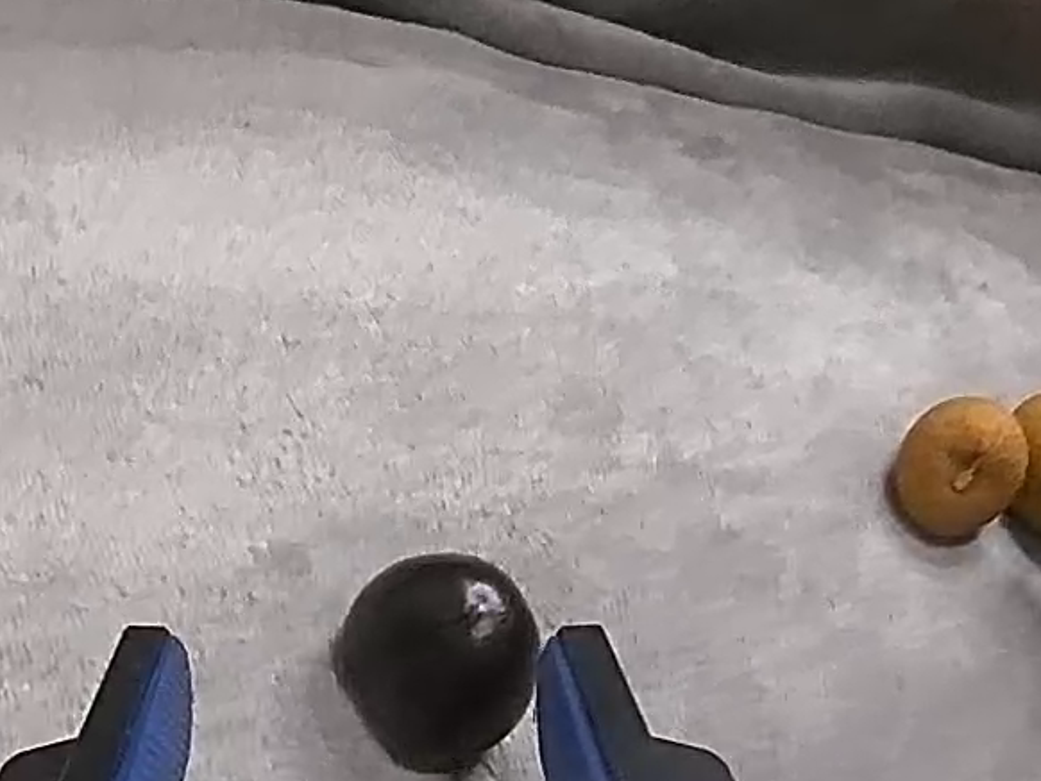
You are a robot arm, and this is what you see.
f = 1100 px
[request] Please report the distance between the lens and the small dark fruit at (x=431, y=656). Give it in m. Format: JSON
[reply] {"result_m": 0.134}
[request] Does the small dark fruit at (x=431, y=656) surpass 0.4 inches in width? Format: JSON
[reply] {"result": true}
